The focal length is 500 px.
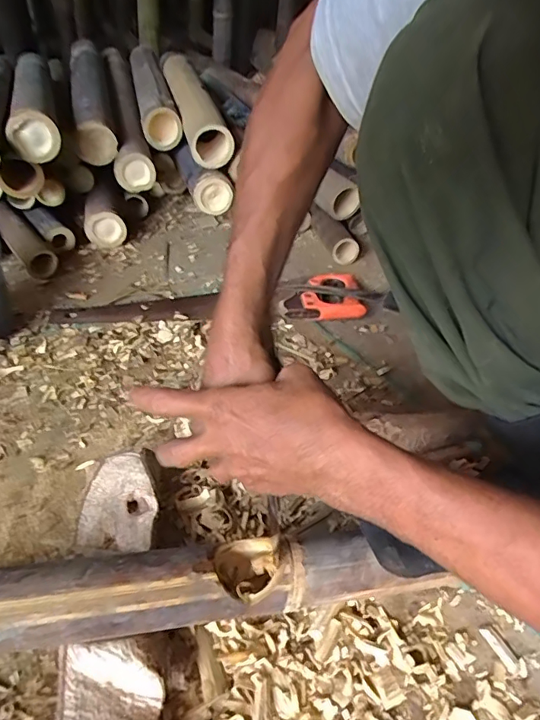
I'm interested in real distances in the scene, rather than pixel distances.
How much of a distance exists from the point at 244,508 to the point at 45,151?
2.045ft

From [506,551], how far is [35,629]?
1.035ft

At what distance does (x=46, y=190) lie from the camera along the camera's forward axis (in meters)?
0.851

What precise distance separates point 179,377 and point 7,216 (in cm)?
47.3

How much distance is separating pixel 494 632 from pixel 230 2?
5.871 feet

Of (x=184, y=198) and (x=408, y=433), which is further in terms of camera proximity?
(x=184, y=198)

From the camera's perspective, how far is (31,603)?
1.152 ft

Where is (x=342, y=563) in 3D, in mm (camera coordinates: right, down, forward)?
(61, 171, 418)

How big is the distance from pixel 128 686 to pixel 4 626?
4.01 inches

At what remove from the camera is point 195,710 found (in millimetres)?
389

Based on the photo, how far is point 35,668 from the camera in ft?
1.337

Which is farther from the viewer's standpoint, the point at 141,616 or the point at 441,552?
the point at 141,616

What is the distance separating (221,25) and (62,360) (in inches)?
56.17

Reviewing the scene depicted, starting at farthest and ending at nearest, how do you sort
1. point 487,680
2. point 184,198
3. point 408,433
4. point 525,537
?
point 184,198
point 408,433
point 487,680
point 525,537

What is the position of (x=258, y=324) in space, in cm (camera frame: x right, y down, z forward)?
(-0.9, -2.8, 38.9)

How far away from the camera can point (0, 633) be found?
1.127 feet

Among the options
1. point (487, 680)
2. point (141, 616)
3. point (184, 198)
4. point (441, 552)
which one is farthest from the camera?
point (184, 198)

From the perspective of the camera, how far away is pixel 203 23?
2082 mm

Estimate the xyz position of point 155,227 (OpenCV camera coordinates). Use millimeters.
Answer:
(-235, -272, 1019)

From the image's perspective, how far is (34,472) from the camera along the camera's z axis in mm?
552

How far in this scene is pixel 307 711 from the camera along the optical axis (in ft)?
1.319

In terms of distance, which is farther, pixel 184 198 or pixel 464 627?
pixel 184 198

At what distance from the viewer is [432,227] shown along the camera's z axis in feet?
0.821
